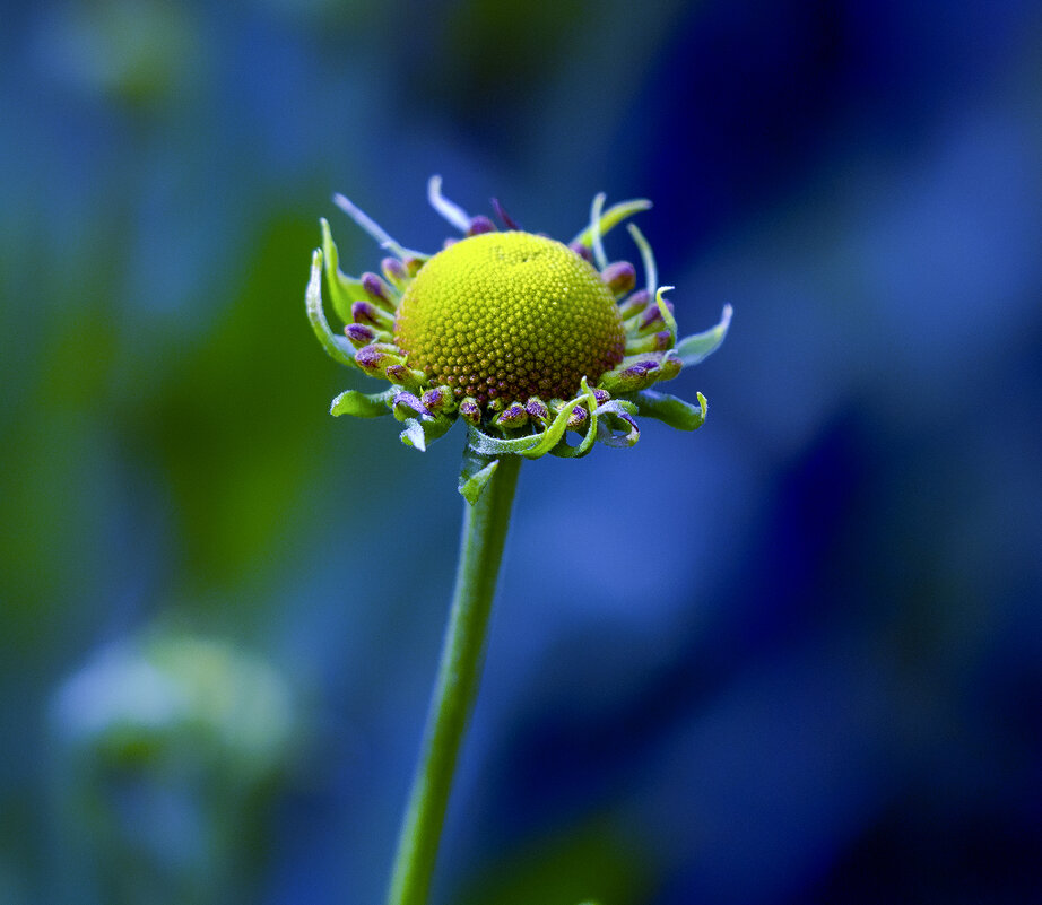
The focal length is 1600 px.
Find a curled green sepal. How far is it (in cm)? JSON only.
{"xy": [319, 316], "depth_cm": 9.3}
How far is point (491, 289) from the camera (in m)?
0.095
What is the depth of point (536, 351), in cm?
9.4
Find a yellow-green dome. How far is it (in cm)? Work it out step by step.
Location: (510, 320)
Edges: (399, 313), (621, 327)
Size in pixels = √((621 − 399)² + (327 − 313)²) = 222 px
Actual size ≈ 1.3 cm
Distance from the camera = focal length × actual size ÷ size in pixels = 1600 × 1.3 ÷ 222 = 9.4 cm
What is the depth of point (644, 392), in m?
0.096
